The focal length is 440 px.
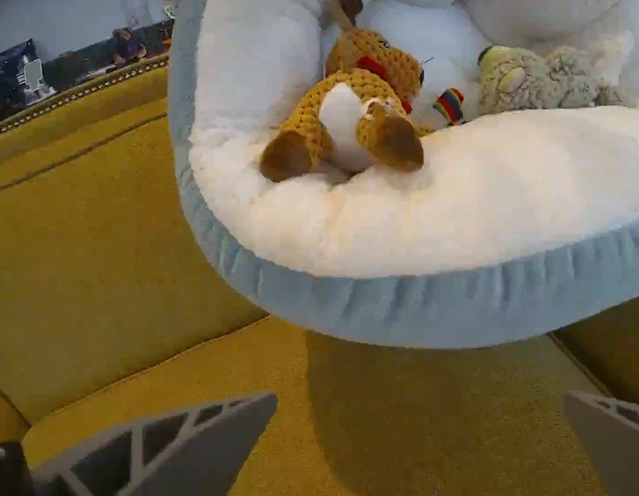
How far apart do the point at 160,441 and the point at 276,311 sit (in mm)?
162

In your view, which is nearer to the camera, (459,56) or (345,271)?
(345,271)

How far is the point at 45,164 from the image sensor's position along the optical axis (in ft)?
1.792

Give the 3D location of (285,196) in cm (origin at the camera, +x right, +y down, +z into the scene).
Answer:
(-1.8, -2.7, 24.0)

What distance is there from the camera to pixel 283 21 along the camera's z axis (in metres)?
0.299

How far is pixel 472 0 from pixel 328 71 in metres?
0.247

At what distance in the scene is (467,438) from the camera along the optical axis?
11.52 inches

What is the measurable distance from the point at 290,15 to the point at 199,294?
332 millimetres

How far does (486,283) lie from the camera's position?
21.0cm

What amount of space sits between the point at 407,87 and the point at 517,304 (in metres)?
0.182

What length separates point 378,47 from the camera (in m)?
0.313

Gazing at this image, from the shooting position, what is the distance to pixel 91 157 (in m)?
0.536

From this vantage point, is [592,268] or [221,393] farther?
[221,393]

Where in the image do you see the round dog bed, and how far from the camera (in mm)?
(465, 304), 218 mm

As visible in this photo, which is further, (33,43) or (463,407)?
(33,43)

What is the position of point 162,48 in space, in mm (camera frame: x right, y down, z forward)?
(-610, -756, 1745)

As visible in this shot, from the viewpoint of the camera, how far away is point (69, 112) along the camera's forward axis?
0.690 meters

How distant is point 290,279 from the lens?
226 mm
